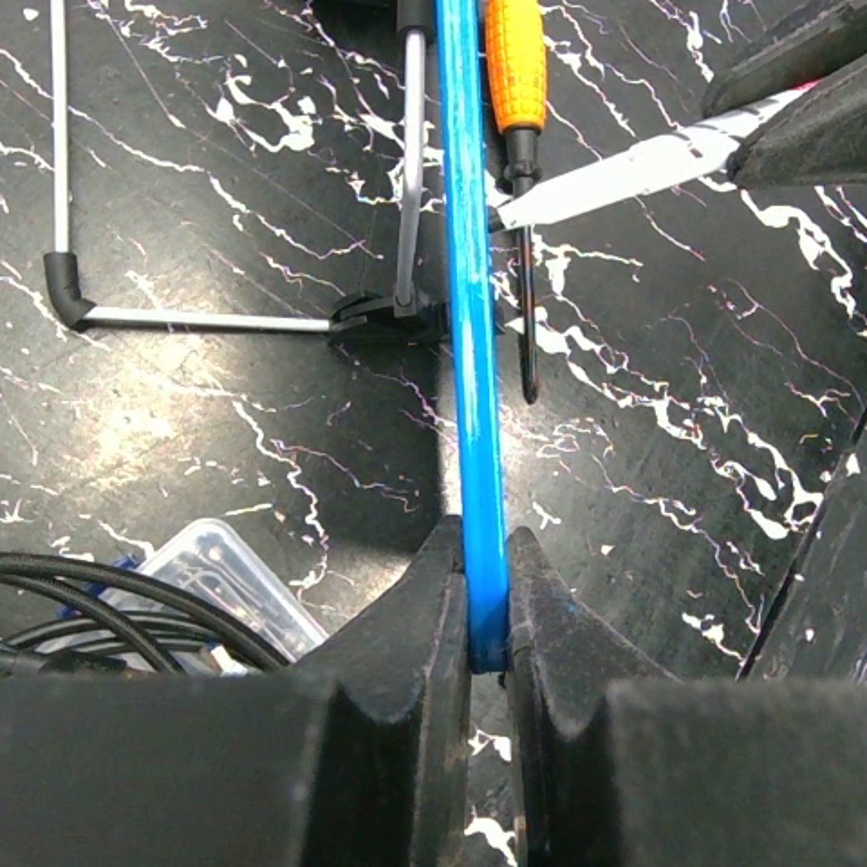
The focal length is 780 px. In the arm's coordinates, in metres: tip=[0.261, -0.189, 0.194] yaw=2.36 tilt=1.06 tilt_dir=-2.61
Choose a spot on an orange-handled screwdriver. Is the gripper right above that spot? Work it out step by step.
Orange-handled screwdriver: pixel (517, 44)
Going straight down, the gripper lands at: (310, 539)
Gap right in the picture ~ 0.077 m
Gap up in the picture ~ 0.215 m
Picture right, in the arm's axes = (cos(yaw), sin(yaw)) = (cos(2.36), sin(2.36)) = (-0.710, 0.704)
Picture up, in the arm's axes = (-sin(yaw), cos(yaw)) = (-0.704, -0.710)
Move = gap right * picture right + gap up * picture up = 0.077 * (-0.710, 0.704) + 0.215 * (-0.704, -0.710) = (-0.206, -0.098) m
Goal = tip + move = (0.261, -0.189) + (-0.206, -0.098) = (0.055, -0.287) m
Distance to move = sqrt((-0.206)**2 + (-0.098)**2) = 0.228 m
Lined up (within 0.02 m)? 0.228 >= 0.02, so no
